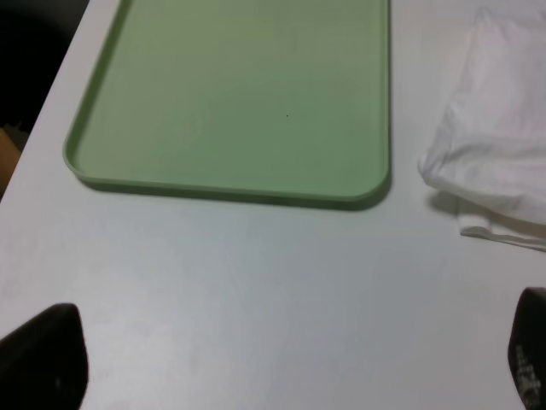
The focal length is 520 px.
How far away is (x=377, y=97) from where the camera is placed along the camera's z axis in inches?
17.88

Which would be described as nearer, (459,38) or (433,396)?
(433,396)

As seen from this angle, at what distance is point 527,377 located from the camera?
4.53 inches

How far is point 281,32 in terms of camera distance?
496 millimetres

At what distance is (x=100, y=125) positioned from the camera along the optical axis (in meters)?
0.44

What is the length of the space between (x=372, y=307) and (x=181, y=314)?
13.3cm

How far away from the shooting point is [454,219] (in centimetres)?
39.5

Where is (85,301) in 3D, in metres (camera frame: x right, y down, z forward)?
(-0.135, 0.065, 0.366)

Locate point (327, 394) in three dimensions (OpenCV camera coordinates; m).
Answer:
(0.031, 0.119, 0.334)

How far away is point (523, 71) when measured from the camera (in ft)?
1.53

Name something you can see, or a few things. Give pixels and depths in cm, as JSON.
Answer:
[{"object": "tray", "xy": [229, 93], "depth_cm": 45.9}]

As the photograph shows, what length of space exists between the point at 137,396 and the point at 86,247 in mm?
118

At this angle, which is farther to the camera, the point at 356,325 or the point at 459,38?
the point at 459,38

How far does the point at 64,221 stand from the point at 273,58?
23.2 cm

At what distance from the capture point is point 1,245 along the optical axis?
1.274ft

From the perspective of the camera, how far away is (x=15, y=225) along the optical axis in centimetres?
39.7

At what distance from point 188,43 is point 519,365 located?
440 millimetres

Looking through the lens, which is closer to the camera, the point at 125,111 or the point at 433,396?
the point at 433,396
